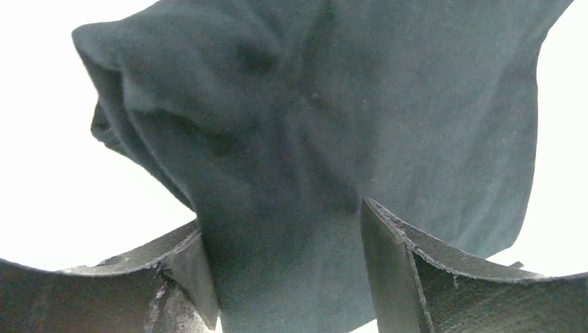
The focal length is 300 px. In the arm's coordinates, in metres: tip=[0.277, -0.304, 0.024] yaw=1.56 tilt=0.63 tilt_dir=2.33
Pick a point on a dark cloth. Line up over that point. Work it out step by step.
Dark cloth: at (333, 139)
Where the gripper would land: (296, 204)
Error right in the picture ≈ 0.015 m
Error up in the picture ≈ 0.034 m
Picture right, in the arm's axes = (cos(yaw), sin(yaw)) = (cos(1.56), sin(1.56)) = (0.011, 1.000)
Picture up, in the arm's axes = (-sin(yaw), cos(yaw)) = (-1.000, 0.011)
Move = error right × picture right + error up × picture up = 0.015 × (0.011, 1.000) + 0.034 × (-1.000, 0.011) = (-0.034, 0.015) m
Target = tip + move = (0.277, -0.304) + (-0.034, 0.015) = (0.243, -0.289) m
Distance to move = √((-0.034)² + 0.015²) = 0.037 m
Lined up already (within 0.02 m)? 0.037 ≥ 0.02, so no
